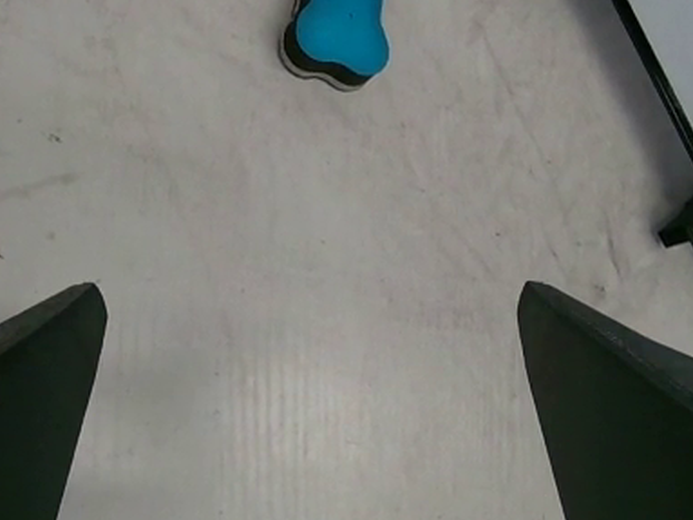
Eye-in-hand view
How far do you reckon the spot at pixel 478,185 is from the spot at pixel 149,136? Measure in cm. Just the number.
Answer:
14.3
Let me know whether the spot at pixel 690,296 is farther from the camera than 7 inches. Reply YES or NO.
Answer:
YES
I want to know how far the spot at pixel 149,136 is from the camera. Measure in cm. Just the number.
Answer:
24.9
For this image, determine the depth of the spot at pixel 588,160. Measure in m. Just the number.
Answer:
0.343
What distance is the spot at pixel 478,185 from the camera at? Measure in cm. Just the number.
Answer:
31.2
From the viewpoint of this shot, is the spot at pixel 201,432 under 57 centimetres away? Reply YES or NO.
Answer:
YES
